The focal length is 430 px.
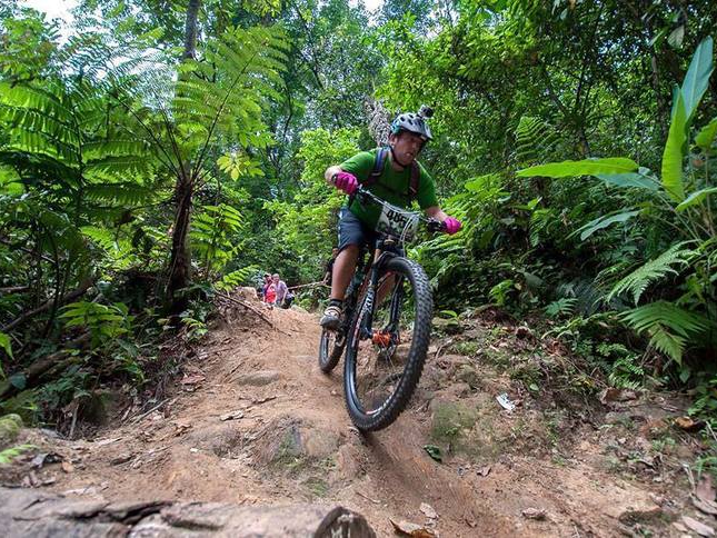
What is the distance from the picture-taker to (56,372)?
3.11 meters

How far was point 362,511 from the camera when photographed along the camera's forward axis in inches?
75.8

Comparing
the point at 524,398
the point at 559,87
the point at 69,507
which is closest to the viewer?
the point at 69,507

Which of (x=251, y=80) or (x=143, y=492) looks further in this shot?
(x=251, y=80)

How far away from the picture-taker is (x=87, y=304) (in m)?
2.92

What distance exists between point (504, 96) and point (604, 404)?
12.4 feet

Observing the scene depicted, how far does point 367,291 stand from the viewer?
3039mm

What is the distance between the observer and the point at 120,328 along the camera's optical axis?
3.10 metres

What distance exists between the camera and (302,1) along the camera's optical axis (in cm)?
1803

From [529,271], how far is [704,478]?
2334 millimetres

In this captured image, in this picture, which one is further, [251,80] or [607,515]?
[251,80]

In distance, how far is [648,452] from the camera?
7.52 ft

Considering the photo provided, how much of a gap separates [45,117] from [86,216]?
0.73 meters

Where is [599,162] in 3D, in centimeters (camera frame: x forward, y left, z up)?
(276, -162, 71)

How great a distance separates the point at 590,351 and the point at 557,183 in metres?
1.88

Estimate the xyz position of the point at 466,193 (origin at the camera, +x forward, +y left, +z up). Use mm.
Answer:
(4754, -1228, 848)

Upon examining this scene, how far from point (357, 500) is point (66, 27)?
3.70 metres

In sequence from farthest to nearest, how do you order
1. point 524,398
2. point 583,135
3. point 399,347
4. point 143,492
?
point 583,135
point 399,347
point 524,398
point 143,492

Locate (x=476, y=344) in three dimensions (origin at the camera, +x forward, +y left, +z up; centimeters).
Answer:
(341, -96, -61)

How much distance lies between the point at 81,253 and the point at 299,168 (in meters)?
18.6

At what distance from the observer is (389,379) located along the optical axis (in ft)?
10.2

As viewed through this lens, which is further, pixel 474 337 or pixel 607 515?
pixel 474 337

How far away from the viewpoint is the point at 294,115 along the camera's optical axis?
2139 cm
